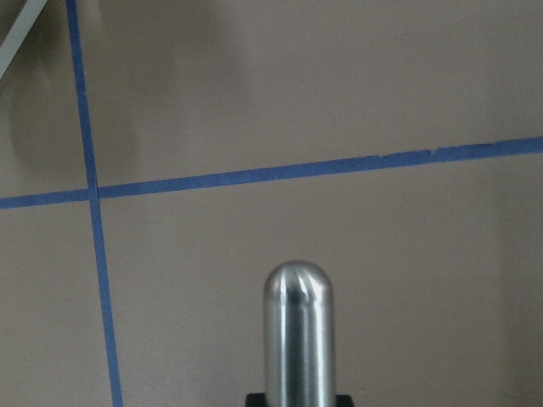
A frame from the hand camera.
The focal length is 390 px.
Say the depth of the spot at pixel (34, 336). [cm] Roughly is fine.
36 centimetres.
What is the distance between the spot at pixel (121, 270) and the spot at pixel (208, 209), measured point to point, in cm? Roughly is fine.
9 centimetres.
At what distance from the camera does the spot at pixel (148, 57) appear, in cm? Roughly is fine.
31 centimetres.
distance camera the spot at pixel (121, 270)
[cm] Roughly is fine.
33 centimetres.
